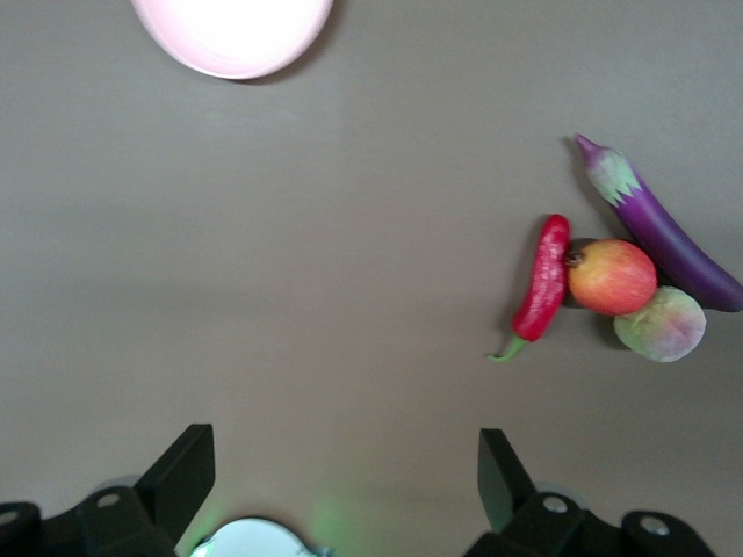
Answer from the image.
Would it be false to say the purple eggplant is to the left of the red chili pepper seen at (548, 289) from the camera's view? Yes
If you covered the half of the photo that doesn't show the pink plate seen at (230, 40), which half would stay visible, left or right? Left
If the arm swaps the places of the red chili pepper seen at (548, 289) and the purple eggplant, which way does the purple eggplant travel in the image, right or left? Left
If something struck the red apple on its left as seen in the photo, would the red apple move toward the middle or the edge of the frame? The edge
